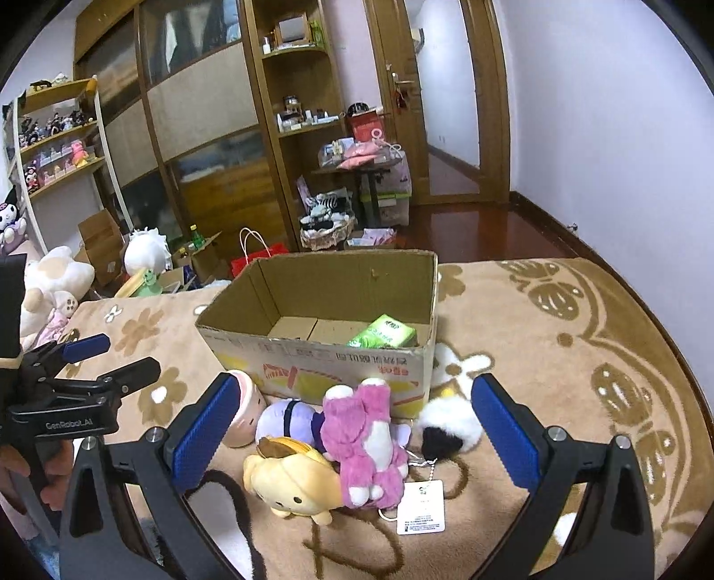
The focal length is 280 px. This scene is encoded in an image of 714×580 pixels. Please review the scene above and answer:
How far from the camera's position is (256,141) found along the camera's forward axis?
1207mm

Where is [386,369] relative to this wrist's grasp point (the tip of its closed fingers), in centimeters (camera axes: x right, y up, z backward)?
(2.3, -2.2, -8.3)

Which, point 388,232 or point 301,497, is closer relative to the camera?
point 301,497

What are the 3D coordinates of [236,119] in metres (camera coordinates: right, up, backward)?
(-0.588, 0.868, -1.056)

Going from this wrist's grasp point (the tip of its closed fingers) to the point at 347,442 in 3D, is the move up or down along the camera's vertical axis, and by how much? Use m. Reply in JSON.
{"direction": "down", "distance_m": 0.069}

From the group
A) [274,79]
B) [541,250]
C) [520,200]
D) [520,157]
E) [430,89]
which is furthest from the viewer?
[520,200]

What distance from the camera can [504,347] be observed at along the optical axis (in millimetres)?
298

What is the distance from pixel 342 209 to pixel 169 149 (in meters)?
1.079

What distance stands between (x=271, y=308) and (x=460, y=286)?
0.959 feet

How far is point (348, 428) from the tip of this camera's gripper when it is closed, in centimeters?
7.6

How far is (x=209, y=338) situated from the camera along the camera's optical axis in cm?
26.5

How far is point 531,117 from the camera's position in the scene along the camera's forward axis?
125.4 cm

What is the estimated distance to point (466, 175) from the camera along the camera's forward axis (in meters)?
1.820

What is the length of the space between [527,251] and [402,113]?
3.876ft

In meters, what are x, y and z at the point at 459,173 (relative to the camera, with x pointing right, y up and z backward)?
(0.776, 0.916, -1.818)

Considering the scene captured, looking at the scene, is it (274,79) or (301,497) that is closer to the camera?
(301,497)

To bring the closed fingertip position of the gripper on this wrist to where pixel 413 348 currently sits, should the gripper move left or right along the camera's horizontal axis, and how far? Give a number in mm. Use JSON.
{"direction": "right", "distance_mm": 41}

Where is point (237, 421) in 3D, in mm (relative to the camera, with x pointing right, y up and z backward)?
(-119, -127, -238)

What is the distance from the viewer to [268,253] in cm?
97.1

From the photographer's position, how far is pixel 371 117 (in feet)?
4.649

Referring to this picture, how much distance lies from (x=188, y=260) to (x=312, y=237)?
2.003 ft

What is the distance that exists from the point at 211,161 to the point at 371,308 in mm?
1457

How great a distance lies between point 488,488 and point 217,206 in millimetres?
1689

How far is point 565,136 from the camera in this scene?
1000 millimetres

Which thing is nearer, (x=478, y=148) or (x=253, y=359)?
(x=253, y=359)

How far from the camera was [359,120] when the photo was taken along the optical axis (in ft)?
4.707

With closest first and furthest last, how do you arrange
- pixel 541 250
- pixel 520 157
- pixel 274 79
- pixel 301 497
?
pixel 301 497, pixel 274 79, pixel 541 250, pixel 520 157
